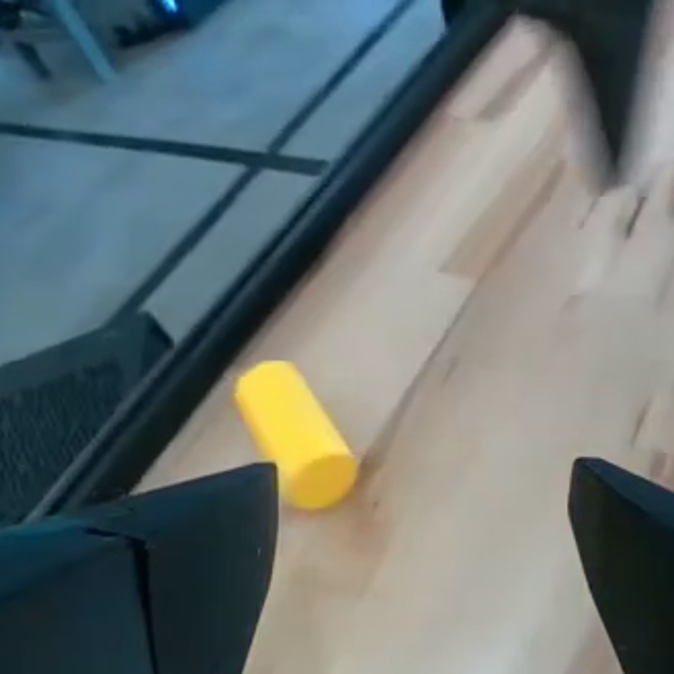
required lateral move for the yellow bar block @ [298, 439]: Left.
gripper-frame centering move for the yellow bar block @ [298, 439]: Left by 4 cm, then down by 6 cm.
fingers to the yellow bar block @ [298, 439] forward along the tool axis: 14 cm.
